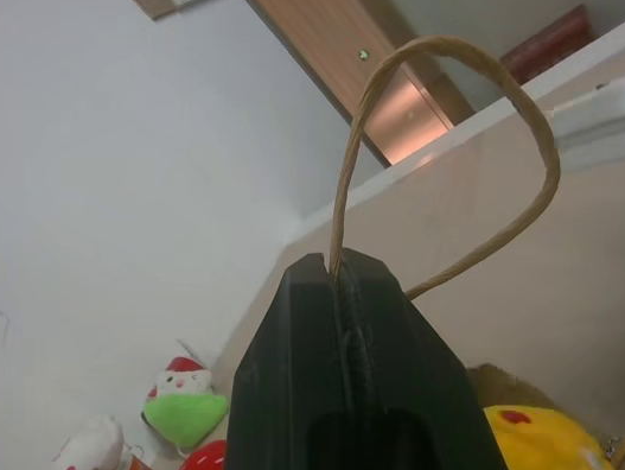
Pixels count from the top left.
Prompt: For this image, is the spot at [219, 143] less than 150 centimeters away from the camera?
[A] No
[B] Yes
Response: B

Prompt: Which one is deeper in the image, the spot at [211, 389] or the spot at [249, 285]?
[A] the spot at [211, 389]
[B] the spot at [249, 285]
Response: B

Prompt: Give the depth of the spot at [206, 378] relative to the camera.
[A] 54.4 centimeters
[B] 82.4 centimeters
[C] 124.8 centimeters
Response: A

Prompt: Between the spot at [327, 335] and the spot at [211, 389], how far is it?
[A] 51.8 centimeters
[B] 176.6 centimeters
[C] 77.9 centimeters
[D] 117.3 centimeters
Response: A

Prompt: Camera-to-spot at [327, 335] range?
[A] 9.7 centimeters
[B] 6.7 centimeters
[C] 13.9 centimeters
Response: B

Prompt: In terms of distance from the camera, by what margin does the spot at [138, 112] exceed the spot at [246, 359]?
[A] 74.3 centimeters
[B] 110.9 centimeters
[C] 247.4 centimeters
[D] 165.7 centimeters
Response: A

